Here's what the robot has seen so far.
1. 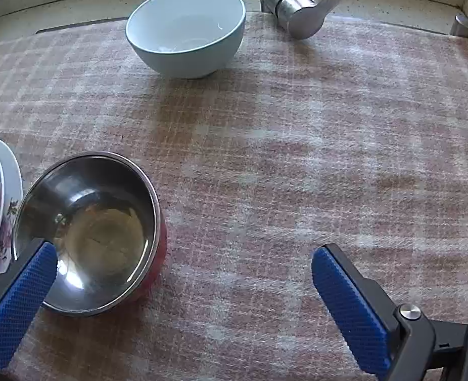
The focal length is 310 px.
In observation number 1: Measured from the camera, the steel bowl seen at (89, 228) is 21.8 centimeters away.
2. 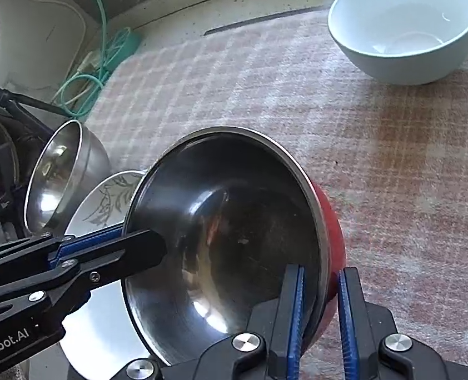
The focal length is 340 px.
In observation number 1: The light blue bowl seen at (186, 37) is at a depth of 28.3 centimeters.
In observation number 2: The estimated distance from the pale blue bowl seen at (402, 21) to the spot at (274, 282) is 21.6 centimeters.
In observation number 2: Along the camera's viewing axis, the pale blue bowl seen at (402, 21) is 22.1 centimeters out.
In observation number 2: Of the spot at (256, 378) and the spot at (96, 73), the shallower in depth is the spot at (256, 378).
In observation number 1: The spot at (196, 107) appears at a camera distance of 27.1 centimeters.
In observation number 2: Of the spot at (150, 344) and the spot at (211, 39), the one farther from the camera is the spot at (211, 39).
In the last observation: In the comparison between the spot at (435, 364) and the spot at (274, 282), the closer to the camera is the spot at (435, 364).
